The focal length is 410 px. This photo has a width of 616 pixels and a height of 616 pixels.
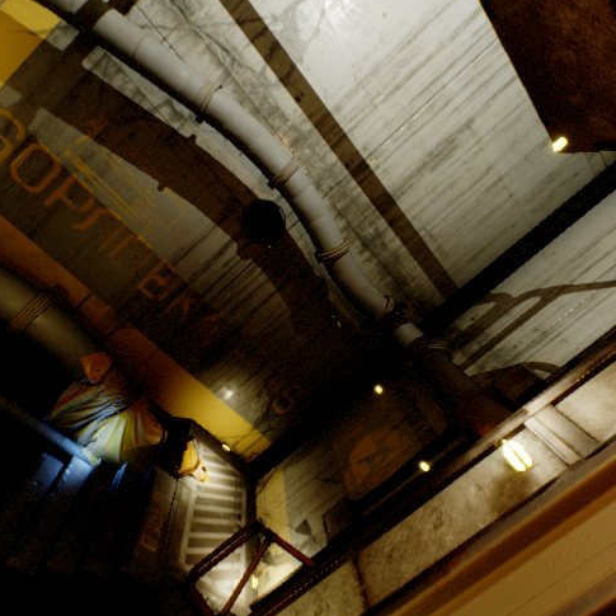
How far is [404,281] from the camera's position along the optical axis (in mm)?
8556

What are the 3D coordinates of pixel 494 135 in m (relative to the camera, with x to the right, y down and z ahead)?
(3.56, -3.26, 7.89)

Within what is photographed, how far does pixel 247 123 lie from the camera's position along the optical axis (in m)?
6.16

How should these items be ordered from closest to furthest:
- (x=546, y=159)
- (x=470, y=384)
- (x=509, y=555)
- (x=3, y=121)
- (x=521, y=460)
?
1. (x=509, y=555)
2. (x=521, y=460)
3. (x=470, y=384)
4. (x=3, y=121)
5. (x=546, y=159)

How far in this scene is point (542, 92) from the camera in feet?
12.6

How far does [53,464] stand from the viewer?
21.2 feet

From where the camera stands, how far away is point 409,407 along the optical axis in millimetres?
7427

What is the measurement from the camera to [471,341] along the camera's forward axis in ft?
25.0

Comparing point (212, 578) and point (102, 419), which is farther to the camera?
point (102, 419)

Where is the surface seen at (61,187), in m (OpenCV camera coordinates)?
(-4.25, -2.06, 7.18)

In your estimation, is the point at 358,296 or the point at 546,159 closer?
the point at 358,296

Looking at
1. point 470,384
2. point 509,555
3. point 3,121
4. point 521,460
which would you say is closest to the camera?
point 509,555

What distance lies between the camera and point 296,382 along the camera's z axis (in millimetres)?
8956

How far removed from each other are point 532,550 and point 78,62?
27.6 ft

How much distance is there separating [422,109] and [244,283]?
4603 mm

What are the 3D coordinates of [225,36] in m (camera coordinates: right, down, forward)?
(-1.33, -4.38, 6.84)

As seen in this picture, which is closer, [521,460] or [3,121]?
[521,460]

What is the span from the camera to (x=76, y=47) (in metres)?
6.62

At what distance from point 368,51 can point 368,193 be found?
2312 mm

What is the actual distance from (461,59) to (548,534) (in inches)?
311

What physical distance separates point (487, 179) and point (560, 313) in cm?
306

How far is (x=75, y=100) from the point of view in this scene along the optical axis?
22.4 ft

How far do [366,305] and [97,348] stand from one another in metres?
4.83
